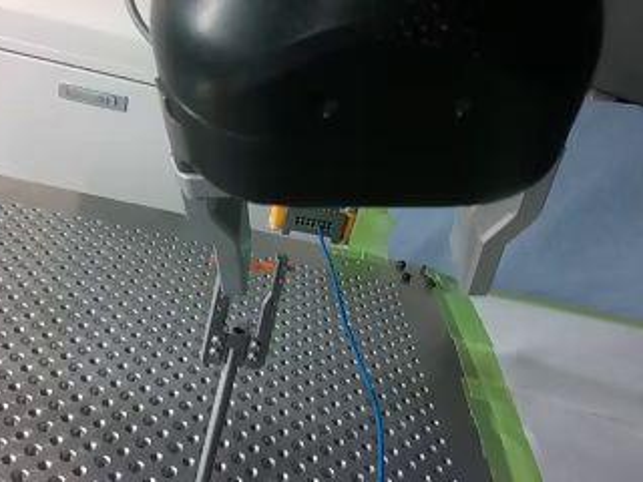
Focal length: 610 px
Query: Is it more than 2000 millimeters from the camera to the small plate at (93, 97)?
(a) Yes (b) No
Result: (b)
Query: Which one is more distant from the lens: pixel (191, 272) or the clip at (238, 336)?
(a) the clip at (238, 336) (b) pixel (191, 272)
Result: (b)
Query: Need the closer of pixel (59, 209) and pixel (33, 103) to the camera.
(a) pixel (59, 209) (b) pixel (33, 103)
Result: (a)
Query: which one is more distant pixel (29, 246) or pixel (105, 424)
(a) pixel (105, 424) (b) pixel (29, 246)
Result: (b)
Query: For this photo, is pixel (609, 63) or pixel (161, 410) closer to the camera?
(a) pixel (609, 63) (b) pixel (161, 410)
Result: (b)
Query: Estimate, in the real 3D scene, the distance from the clip at (238, 336) to the small plate at (93, 97).
(a) 2121 millimeters (b) 1389 millimeters (c) 3238 millimeters (d) 910 millimeters
Result: (d)
Query: So how far is pixel (59, 209) from pixel (609, 63)?
(a) 532 millimeters (b) 1024 millimeters
Result: (b)
